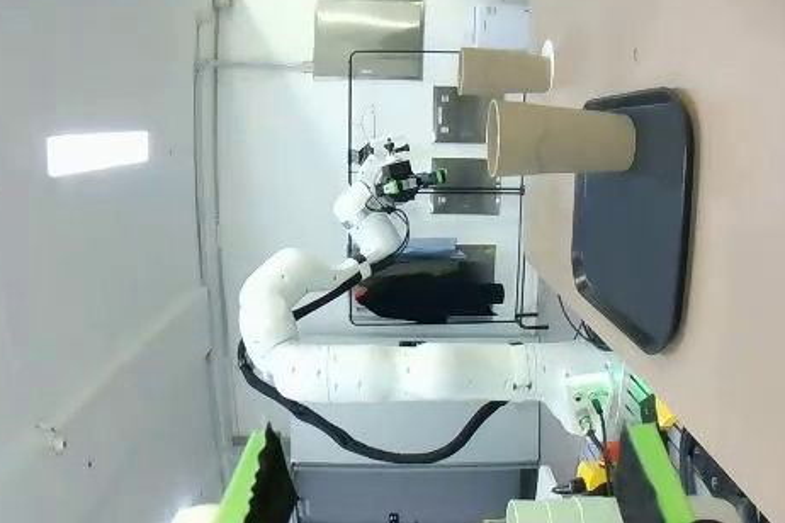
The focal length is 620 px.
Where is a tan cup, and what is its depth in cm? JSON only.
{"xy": [532, 140], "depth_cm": 63.2}
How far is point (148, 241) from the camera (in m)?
3.28
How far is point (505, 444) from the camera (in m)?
4.69
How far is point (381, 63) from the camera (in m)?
4.22
